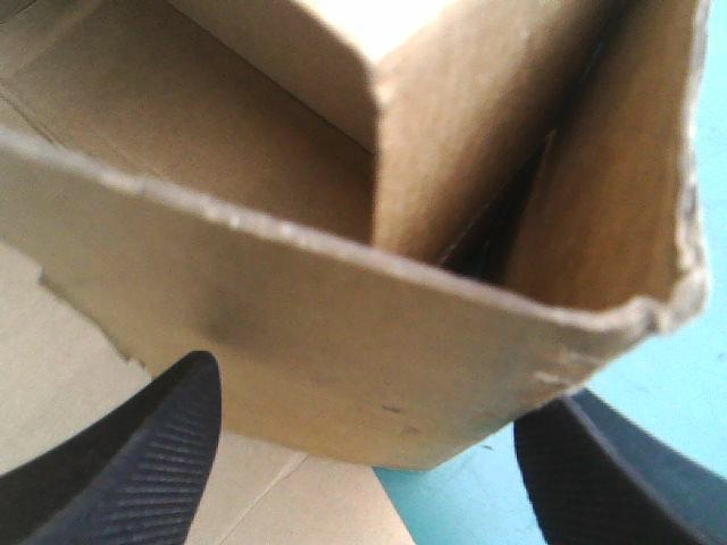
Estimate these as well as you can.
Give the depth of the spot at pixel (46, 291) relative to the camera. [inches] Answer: 9.6 inches
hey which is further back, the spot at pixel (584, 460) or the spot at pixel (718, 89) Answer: The spot at pixel (718, 89)
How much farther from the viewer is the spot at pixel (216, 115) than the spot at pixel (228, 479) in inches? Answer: 2.6 inches
